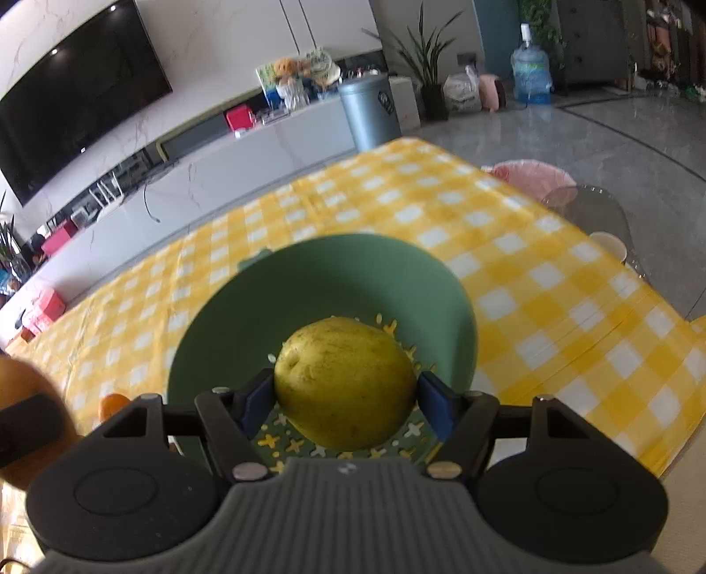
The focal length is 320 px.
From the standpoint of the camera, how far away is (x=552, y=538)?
3.5 cm

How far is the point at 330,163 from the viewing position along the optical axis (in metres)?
1.58

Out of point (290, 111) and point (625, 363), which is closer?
point (625, 363)

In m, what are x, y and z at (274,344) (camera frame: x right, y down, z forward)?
(-0.062, 0.040, 0.275)

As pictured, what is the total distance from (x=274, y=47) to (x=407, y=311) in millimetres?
1804

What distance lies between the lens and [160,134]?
4.740 ft

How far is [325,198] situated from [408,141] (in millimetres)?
215

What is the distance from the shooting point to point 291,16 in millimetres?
1273

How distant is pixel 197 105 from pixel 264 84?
0.38 meters

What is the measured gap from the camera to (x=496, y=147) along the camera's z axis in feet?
4.43

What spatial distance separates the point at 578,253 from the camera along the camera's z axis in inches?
10.48

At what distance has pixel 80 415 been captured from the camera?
0.972 ft

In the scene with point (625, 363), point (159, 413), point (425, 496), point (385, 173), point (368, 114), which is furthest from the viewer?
point (368, 114)

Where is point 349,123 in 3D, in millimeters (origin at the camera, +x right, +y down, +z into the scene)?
(6, -835, 1441)

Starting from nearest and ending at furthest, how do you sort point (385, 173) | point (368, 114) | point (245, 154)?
point (385, 173)
point (368, 114)
point (245, 154)

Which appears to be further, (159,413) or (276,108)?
(276,108)

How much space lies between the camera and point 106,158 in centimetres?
138.2

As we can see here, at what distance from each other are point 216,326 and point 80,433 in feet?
0.88

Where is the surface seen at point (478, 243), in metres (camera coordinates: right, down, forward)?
(0.132, -0.055, 0.314)

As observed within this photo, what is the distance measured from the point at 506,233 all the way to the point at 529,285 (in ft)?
0.26

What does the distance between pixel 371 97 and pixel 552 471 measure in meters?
1.53

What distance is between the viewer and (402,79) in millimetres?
1467

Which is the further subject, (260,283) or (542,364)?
(260,283)
